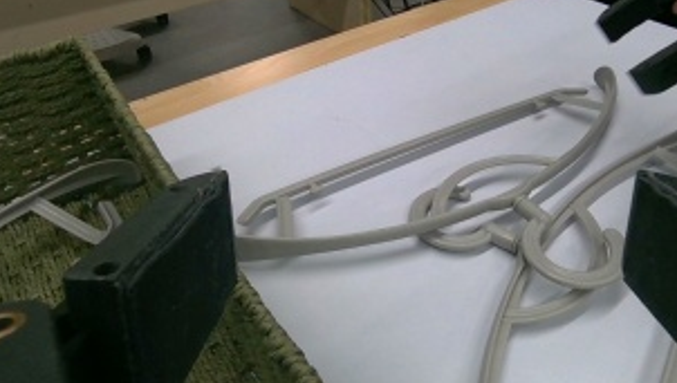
> Q: distance between the spot at (290,274) and the spot at (487,263)?
A: 75 mm
B: 129 mm
B: 129 mm
> Say which is more distant from the camera: the spot at (413,209) or the spot at (243,70).
A: the spot at (413,209)
B: the spot at (243,70)
B: the spot at (243,70)
> quick q: the spot at (397,213) under 670 mm from the cam?
A: No
B: Yes
B: Yes
